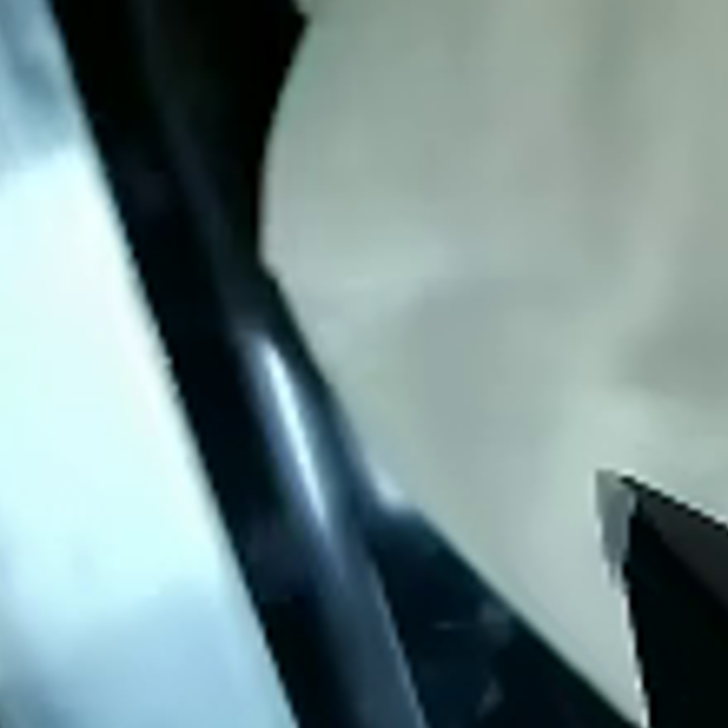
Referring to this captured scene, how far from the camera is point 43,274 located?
0.220 m

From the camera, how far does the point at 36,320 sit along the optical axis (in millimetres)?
222

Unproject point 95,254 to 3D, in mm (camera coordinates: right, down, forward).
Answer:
(-38, -15, 221)

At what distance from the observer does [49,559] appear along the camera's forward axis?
0.783 ft

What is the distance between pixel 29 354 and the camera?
22.4cm

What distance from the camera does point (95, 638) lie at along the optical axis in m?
0.248

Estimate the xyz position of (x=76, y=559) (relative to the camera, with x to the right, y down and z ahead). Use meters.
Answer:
(-0.044, 0.030, 0.240)

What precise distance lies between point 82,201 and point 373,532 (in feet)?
0.247

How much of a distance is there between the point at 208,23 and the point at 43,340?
0.051m

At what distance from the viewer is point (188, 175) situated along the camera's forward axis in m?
0.221

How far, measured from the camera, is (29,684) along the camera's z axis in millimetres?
247

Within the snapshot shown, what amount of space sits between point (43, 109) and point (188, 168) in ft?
0.074

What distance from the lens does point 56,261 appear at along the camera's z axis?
220 mm

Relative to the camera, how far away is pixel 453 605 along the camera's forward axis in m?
0.269

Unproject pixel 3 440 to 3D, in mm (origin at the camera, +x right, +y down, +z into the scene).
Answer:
(-52, 11, 228)
